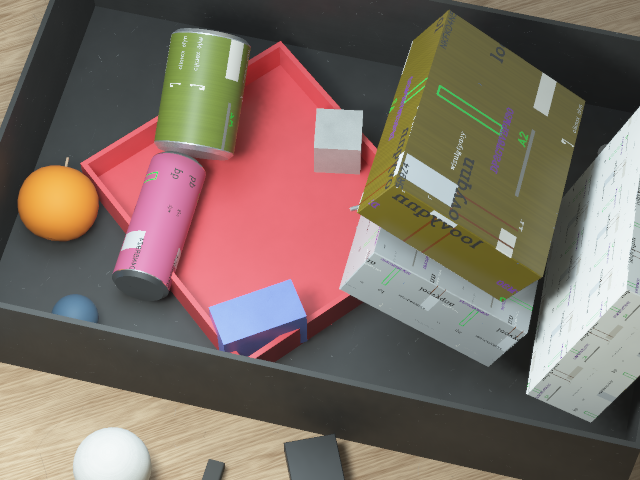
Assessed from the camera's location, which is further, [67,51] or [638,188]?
[67,51]

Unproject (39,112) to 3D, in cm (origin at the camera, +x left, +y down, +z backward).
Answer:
(26.4, -12.0, -168.9)

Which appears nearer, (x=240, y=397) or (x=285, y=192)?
(x=240, y=397)

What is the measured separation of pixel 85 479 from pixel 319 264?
12.00 inches

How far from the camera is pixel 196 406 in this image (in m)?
1.60

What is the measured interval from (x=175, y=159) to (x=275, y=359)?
0.681 feet

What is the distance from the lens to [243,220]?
1681 millimetres

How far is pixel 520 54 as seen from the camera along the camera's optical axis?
1.70 meters

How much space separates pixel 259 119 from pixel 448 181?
1.052 feet

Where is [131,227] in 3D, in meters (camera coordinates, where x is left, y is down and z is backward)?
(0.171, -0.011, -1.628)

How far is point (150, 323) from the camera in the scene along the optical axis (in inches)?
64.31

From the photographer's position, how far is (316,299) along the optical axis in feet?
5.38

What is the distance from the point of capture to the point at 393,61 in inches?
69.35

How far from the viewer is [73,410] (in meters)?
1.60

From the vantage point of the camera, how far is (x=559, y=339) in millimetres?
1484

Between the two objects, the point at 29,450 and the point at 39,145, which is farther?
the point at 39,145

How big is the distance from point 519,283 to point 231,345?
0.26 meters
